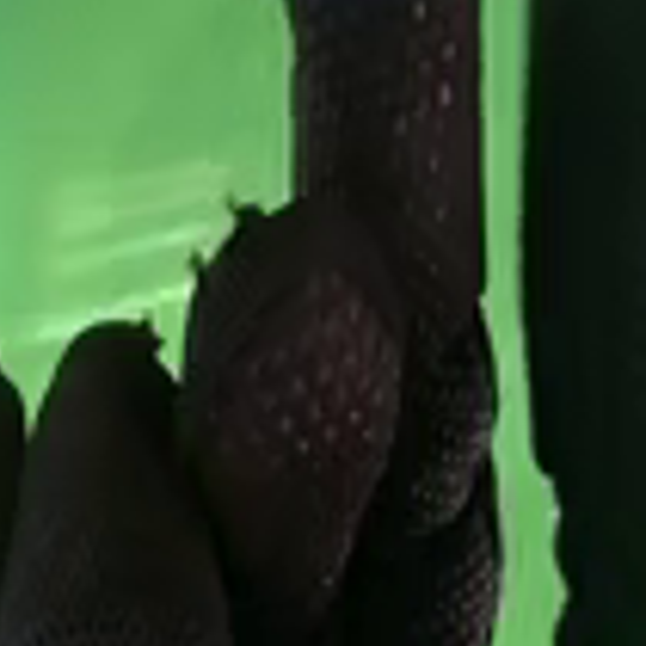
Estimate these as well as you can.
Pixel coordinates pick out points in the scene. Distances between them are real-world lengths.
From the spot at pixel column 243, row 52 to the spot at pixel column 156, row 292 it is 271mm.
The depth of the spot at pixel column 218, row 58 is 1155mm.
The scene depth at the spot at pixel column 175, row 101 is 1149mm.
